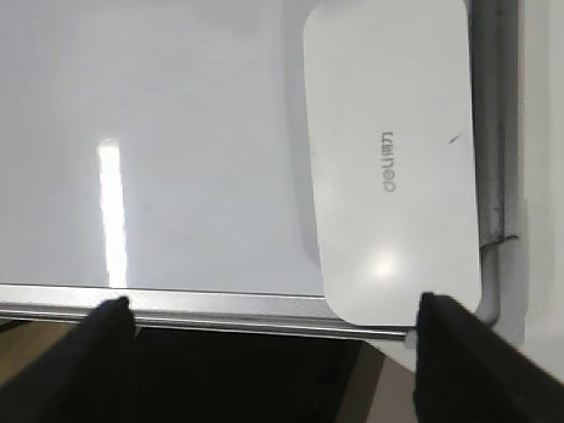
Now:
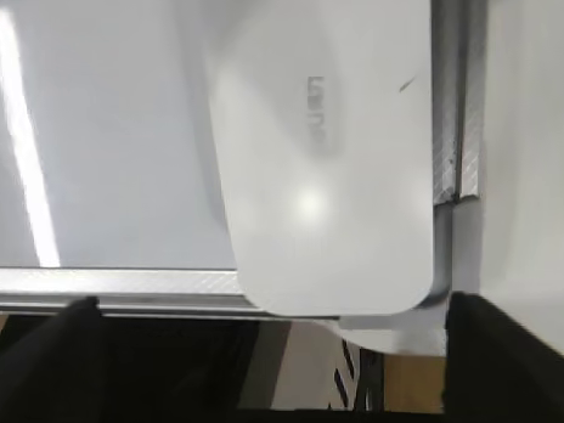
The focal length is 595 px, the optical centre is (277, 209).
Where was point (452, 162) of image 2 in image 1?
[497, 210]
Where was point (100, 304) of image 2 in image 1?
[210, 322]
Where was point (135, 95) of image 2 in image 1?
[252, 158]
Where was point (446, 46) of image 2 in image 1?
[488, 121]
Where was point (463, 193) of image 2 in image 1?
[507, 234]
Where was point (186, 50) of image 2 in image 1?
[292, 125]
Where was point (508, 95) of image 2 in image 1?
[541, 160]
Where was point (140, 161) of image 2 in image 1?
[251, 208]
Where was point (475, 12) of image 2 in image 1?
[510, 97]
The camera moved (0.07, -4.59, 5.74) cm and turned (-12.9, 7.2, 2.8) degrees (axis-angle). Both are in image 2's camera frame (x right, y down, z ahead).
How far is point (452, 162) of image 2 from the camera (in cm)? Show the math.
Match in image 1: (497, 210)
Lens distortion: small
Without the rotation = (497, 210) rotated by (12.9, -7.2, -2.8) degrees = (416, 67)
Parallax in y = 67 - 162 = -95 px
Pixels from centre = 67 - 209 = -142 px
Depth = (focal length * move down - pixels from centre * move ahead) / parallax = (595 * (-4.59) - (-142) * 5.74) / (-95) = (-2731.05 - (-815.08)) / (-95) = -1915.97 / (-95) = 20.2 cm
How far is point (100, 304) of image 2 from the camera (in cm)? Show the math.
Match in image 1: (210, 322)
Lens distortion: small
Without the rotation = (210, 322) rotated by (12.9, -7.2, -2.8) degrees = (137, 193)
Parallax in y = 193 - 304 = -111 px
Pixels from centre = 193 - 209 = -16 px
Depth = (focal length * move down - pixels from centre * move ahead) / parallax = (595 * (-4.59) - (-16) * 5.74) / (-111) = (-2731.05 - (-91.84)) / (-111) = -2639.21 / (-111) = 23.8 cm
